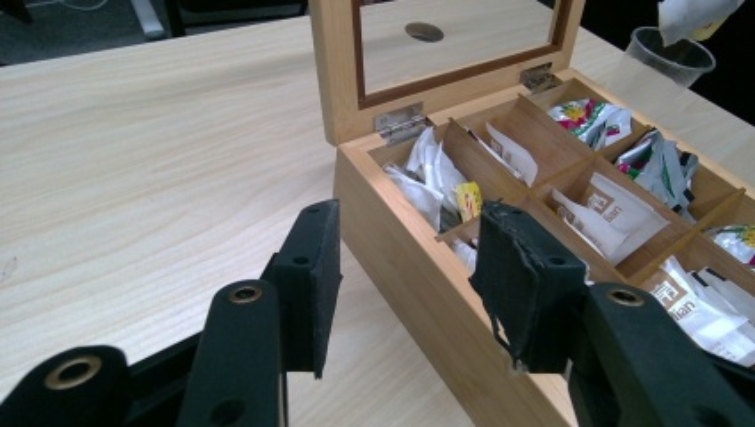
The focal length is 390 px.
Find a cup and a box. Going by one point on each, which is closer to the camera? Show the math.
Cup: at (682, 59), depth ≈ 34.4 cm
Box: at (465, 95), depth ≈ 26.5 cm
Depths: 26.5 < 34.4
Closer: box
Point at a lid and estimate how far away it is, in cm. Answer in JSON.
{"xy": [428, 52], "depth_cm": 24.6}
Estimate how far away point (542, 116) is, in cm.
27.2
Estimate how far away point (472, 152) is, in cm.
24.2
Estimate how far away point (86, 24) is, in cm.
144.8
